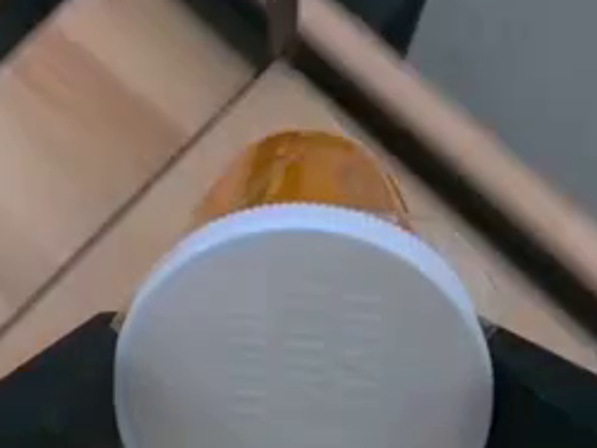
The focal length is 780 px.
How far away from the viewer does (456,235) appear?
255 mm

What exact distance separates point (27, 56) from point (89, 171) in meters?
0.059

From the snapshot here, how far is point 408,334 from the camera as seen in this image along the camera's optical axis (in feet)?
0.295

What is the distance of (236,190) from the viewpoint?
0.142m

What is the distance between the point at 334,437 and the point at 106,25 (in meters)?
0.266

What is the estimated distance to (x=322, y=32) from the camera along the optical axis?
270 mm

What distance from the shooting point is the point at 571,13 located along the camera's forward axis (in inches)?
46.45

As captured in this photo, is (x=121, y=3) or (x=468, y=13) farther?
(x=468, y=13)

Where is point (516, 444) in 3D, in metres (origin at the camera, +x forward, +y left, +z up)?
(0.088, -0.024, -0.024)

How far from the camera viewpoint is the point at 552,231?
0.283m

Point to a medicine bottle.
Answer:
[303, 370]

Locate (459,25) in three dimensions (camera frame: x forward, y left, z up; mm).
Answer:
(1169, -234, 296)

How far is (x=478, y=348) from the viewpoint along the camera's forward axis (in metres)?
0.090

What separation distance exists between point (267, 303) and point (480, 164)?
8.35 inches

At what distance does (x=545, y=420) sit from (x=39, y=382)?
0.052m

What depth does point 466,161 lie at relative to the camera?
0.934ft

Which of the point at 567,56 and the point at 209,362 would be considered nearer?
the point at 209,362

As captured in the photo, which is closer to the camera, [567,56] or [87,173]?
[87,173]
